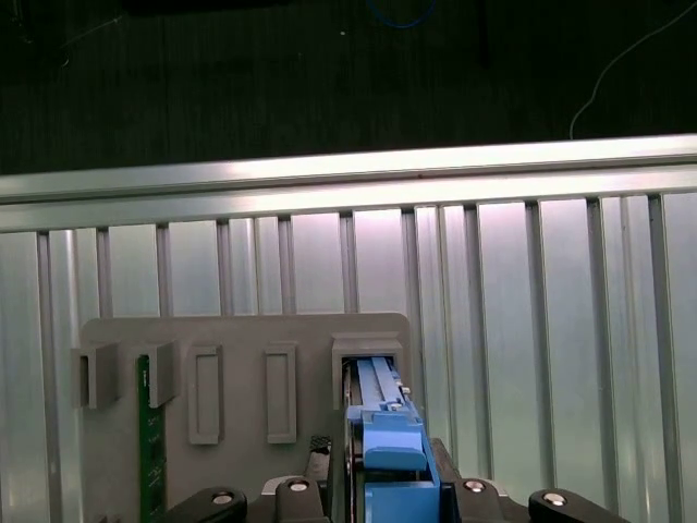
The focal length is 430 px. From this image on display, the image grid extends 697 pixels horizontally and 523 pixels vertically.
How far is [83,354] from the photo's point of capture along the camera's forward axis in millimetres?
246

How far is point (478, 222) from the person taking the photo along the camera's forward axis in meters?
0.276

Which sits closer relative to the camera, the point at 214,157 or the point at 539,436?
the point at 539,436

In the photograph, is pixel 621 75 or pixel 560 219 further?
pixel 621 75

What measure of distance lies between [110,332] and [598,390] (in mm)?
312

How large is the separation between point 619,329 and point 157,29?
122.5cm

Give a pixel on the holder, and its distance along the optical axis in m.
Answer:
(240,339), 0.265 m

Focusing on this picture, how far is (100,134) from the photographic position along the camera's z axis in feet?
3.557

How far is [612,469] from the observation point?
27.5 centimetres

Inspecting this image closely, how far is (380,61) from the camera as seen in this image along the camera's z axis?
3.560 feet

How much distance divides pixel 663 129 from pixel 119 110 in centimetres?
139.2

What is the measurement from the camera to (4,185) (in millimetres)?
274

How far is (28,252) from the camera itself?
27.5 centimetres

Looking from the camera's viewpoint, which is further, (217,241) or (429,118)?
(429,118)

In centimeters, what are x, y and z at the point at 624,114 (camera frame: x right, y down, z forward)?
(70.6, -38.9, 109.2)

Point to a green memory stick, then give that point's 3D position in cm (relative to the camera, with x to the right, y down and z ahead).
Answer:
(146, 436), at (-11.8, 9.8, 24.8)

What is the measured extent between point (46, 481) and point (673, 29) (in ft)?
4.967

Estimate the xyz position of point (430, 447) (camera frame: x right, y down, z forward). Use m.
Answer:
(0.025, 0.056, 0.132)

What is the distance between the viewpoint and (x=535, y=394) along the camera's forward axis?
0.275 metres
